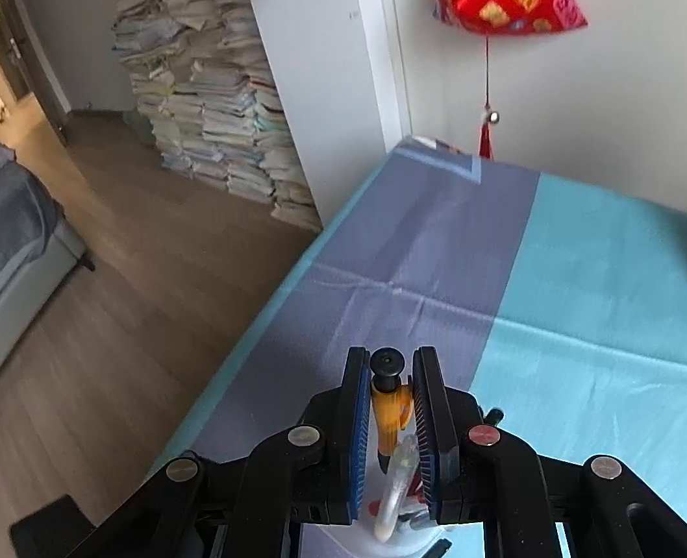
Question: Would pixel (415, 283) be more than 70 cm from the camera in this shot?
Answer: No.

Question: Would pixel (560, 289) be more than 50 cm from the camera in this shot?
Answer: No.

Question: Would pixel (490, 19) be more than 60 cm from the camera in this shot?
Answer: No.

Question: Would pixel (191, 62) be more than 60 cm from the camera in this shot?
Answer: Yes.

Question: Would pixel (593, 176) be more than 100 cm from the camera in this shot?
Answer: No.

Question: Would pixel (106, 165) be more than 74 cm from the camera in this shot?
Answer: Yes.

